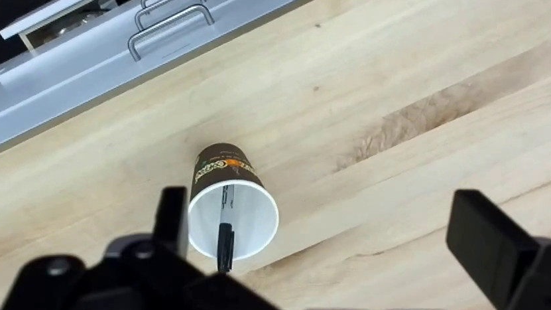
Of the point at <339, 12> and the point at <134, 24>, which lies nearer to the camera?
point at <339, 12>
What's the z-distance of the point at <400, 92> from the camera (m)? No need to be exact.
0.55
The point at <514, 194> vs the point at <226, 137>: how much deeper into the scene is the first (m)? No need to be exact.
0.11
Checking: how far is the point at <41, 305> from my camera right now (m)? No need to be exact.
0.09
